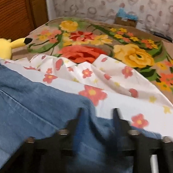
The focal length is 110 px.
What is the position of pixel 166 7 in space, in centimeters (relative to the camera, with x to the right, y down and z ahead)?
(105.3, -108.6, 95.1)

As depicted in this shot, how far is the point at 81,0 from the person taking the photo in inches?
54.37

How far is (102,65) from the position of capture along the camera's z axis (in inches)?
19.73

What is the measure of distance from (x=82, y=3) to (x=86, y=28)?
2.932 feet

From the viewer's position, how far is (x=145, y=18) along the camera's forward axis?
126.0 centimetres

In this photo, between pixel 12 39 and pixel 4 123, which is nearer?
pixel 4 123

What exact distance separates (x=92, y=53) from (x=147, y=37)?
0.602 meters

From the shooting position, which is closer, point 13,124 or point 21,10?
point 13,124

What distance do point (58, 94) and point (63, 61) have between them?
383 mm

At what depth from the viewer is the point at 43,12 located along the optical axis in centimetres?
158.2

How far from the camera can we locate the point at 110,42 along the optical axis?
797 millimetres

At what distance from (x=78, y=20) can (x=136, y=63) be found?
2.473ft

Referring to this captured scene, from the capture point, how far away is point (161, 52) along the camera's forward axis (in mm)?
747

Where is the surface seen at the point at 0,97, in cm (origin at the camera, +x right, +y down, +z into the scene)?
(-18.5, 2.5, 19.1)

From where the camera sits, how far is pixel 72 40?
81.9cm

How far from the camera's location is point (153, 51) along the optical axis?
74.8 cm

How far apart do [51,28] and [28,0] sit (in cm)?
41.6

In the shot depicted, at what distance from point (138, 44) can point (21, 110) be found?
901mm

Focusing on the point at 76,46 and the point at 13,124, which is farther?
the point at 76,46

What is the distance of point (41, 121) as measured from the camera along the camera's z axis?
15.8 centimetres

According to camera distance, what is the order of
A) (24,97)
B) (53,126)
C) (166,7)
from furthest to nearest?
(166,7) → (24,97) → (53,126)

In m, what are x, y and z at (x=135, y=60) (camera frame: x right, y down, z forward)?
(0.316, -0.170, 0.678)

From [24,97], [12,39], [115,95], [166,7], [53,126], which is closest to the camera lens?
[53,126]
